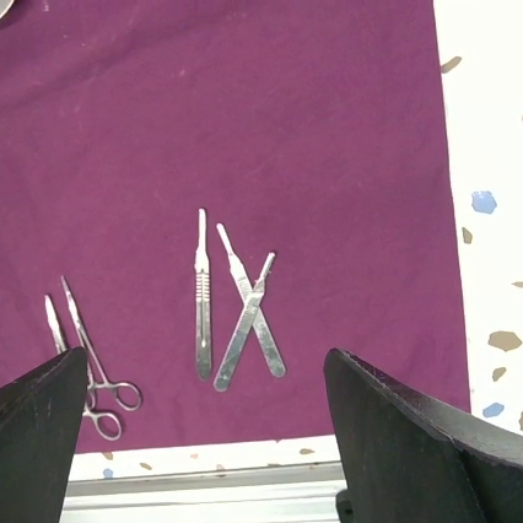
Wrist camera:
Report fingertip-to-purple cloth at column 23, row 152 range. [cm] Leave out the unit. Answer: 24.3
